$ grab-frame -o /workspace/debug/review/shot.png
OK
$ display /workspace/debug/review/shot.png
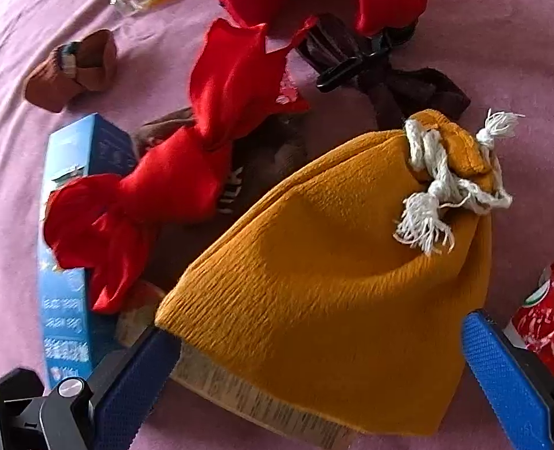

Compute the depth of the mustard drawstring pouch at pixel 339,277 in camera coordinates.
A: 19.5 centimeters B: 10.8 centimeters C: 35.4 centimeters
B
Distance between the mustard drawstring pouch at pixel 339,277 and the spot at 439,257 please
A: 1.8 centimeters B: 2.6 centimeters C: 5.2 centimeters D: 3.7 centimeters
D
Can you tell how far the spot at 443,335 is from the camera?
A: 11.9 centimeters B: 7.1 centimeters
A
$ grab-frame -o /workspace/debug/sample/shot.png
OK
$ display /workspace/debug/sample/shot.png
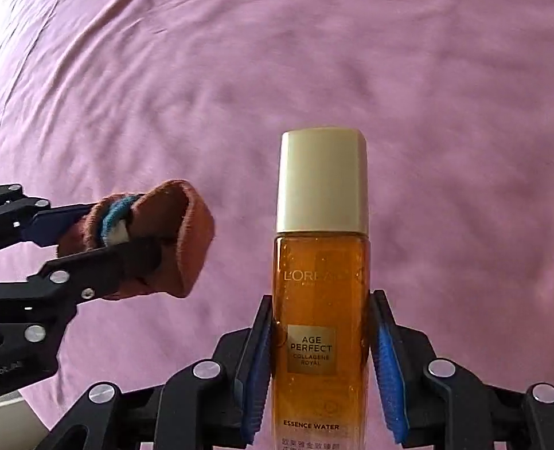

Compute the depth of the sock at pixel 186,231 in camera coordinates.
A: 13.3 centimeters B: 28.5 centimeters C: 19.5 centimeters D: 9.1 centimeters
A
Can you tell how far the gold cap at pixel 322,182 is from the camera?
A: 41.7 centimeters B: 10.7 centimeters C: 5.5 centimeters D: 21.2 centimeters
B
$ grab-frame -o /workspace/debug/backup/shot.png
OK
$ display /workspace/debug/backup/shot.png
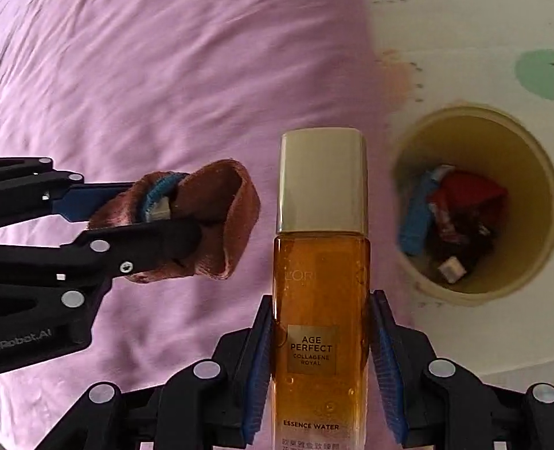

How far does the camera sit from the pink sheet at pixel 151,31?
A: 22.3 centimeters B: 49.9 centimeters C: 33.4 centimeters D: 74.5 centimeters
C
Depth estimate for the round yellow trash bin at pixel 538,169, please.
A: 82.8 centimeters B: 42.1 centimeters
B
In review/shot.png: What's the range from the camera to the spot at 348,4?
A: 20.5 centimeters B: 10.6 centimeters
A
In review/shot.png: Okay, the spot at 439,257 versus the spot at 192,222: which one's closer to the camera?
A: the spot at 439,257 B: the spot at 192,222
A
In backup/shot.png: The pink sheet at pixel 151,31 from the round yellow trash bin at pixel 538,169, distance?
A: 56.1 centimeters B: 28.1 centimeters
A
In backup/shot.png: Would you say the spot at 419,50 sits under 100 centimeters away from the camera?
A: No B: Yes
B
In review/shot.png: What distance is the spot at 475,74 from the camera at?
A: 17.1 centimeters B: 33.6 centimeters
A
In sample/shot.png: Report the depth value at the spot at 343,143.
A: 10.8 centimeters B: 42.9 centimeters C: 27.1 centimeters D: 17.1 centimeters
A
